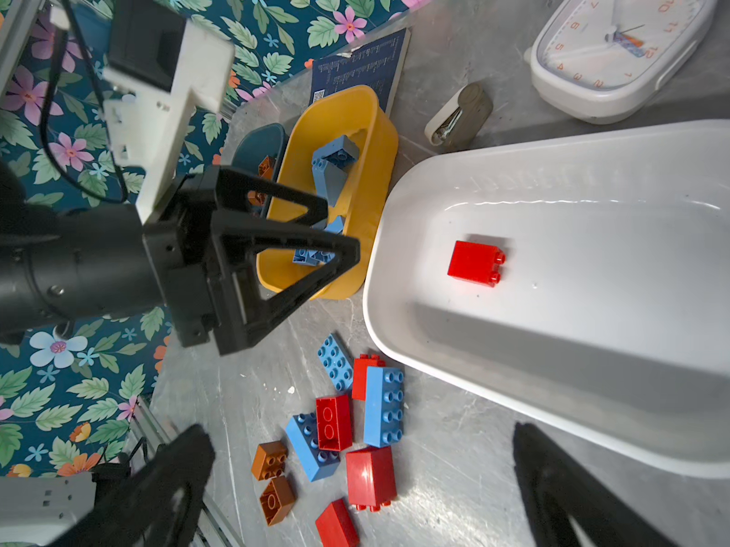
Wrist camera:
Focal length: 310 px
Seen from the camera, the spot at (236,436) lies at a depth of 0.465 m.
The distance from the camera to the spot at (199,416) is 0.550 m.
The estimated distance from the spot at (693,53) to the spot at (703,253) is 0.142 m.
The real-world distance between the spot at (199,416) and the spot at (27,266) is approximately 0.507 m.
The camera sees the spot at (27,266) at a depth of 0.133 m.
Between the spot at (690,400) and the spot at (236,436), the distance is 0.502 m.
